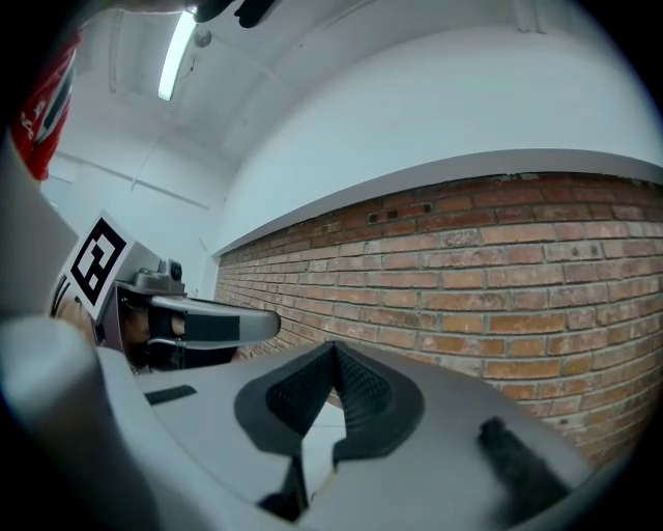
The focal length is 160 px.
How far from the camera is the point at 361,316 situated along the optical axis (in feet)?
1.695

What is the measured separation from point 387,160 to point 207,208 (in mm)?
2709

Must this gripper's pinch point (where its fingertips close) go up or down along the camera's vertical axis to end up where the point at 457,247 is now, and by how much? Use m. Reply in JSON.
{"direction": "up", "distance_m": 0.103}

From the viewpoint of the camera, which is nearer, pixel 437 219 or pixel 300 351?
pixel 300 351

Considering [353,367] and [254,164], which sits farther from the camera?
[254,164]

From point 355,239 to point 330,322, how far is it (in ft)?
1.113

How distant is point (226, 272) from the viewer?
168.4 cm

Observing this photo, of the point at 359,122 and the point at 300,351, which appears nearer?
the point at 300,351

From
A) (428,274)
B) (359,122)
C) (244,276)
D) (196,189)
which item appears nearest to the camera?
(428,274)

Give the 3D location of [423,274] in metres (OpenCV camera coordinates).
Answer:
(0.264, 0.028, 0.425)

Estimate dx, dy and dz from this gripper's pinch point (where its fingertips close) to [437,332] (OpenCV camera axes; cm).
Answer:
(29.0, 13.1, 25.6)

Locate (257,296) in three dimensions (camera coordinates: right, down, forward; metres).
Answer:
(-0.528, 0.215, 1.010)

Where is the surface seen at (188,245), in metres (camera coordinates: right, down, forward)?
(-2.092, -0.283, 1.758)

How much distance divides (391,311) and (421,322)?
0.095 meters

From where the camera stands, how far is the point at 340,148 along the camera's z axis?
22.77 inches

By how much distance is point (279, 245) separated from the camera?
96.7 cm

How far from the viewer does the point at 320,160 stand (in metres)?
0.647

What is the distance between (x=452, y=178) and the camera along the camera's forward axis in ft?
1.209

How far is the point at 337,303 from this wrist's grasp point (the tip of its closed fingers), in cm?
49.5

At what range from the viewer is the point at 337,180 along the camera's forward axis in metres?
0.536

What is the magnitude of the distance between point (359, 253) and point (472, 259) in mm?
369

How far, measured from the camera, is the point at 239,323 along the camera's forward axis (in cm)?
10.3

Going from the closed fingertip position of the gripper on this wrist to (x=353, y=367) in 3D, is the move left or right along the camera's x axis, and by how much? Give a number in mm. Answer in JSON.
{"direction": "right", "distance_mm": 19}

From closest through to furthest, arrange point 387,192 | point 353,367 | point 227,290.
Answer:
point 353,367 → point 387,192 → point 227,290

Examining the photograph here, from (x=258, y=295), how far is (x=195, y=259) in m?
1.723

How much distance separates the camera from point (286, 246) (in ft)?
2.992

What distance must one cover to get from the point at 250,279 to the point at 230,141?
2.432m
